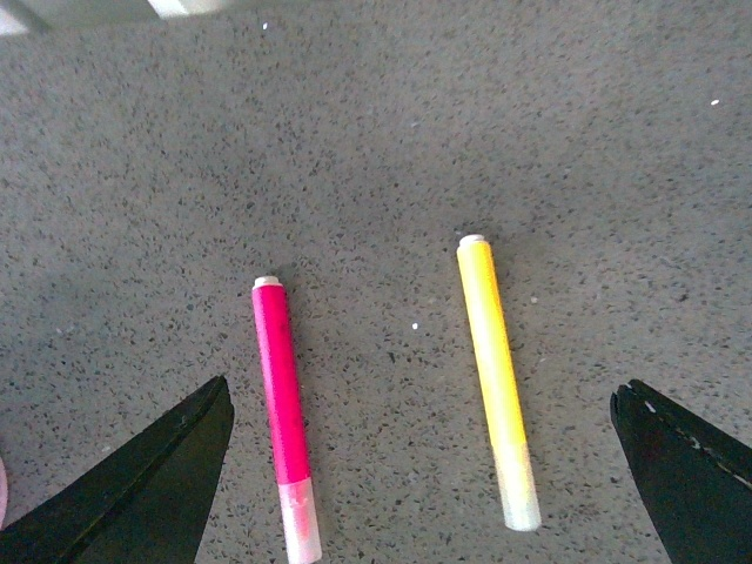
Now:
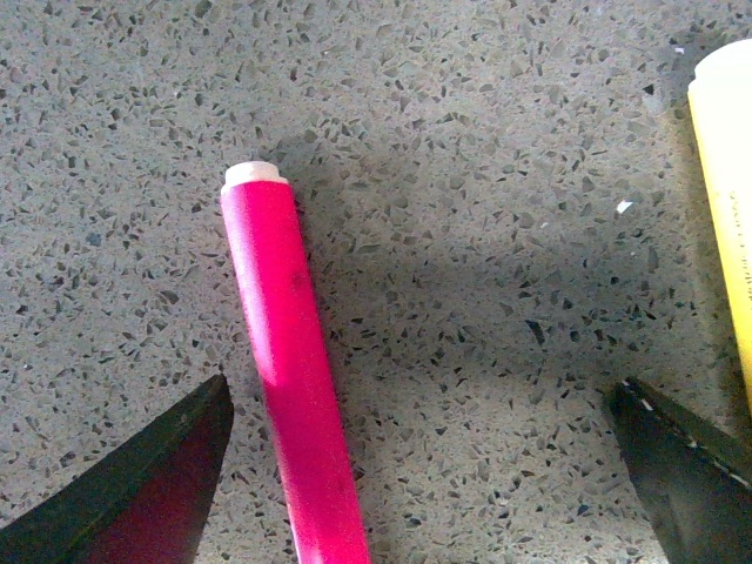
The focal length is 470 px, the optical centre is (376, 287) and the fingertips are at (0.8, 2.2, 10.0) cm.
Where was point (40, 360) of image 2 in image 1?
[158, 364]
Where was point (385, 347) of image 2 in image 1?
[322, 362]
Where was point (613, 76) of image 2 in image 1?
[429, 243]
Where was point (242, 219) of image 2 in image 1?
[261, 301]
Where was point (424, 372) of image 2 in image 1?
[339, 374]
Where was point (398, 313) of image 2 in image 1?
[329, 346]
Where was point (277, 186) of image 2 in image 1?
[277, 287]
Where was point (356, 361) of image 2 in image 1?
[308, 368]
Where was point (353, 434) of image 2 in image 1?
[305, 403]
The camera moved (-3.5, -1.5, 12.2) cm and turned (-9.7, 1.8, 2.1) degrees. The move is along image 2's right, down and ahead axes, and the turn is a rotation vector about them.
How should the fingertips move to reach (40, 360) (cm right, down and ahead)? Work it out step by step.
Match in image 1: (158, 364)
Lens distortion: small
Without the rotation = (158, 364) rotated by (9.7, -1.8, -2.1) degrees = (145, 292)
Shift in x = 145 - 40 = 105 px
Pixels from centre = 145 - 376 = -231 px
Depth = (focal length * move right - pixels from centre * move ahead) / shift = (470 * (-3.5) - (-231) * 12.2) / 105 = (-1645 - (-2818.2)) / 105 = 1173.2 / 105 = 11.2 cm
Right of the camera = (x - centre x) * depth / focal length = (40 - 376) * 11.2 / 470 = -8.0 cm
Down from the camera = (y - centre y) * depth / focal length = (360 - 287) * 11.2 / 470 = 1.7 cm
Offset = (right, down, depth) - fingertips = (-8.0, 1.7, 11.2) - (0.8, 2.2, 10.0) = (-8.8, -0.5, 1.2) cm
Between the fingers? no
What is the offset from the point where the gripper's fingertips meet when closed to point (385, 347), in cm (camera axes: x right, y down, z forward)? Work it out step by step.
Match in image 1: (322, 362)
Lens distortion: small
Without the rotation = (322, 362) rotated by (9.7, -1.8, -2.1) degrees = (309, 284)
Shift in x = 309 - 385 = -76 px
Pixels from centre = 309 - 376 = -67 px
Depth = (focal length * move right - pixels from centre * move ahead) / shift = (470 * (-3.5) - (-67) * 12.2) / (-76) = (-1645 - (-817.4)) / (-76) = -827.6 / (-76) = 10.9 cm
Right of the camera = (x - centre x) * depth / focal length = (385 - 376) * 10.9 / 470 = 0.2 cm
Down from the camera = (y - centre y) * depth / focal length = (347 - 287) * 10.9 / 470 = 1.4 cm
Offset = (right, down, depth) - fingertips = (0.2, 1.4, 10.9) - (0.8, 2.2, 10.0) = (-0.6, -0.8, 0.9) cm
Between the fingers? maybe
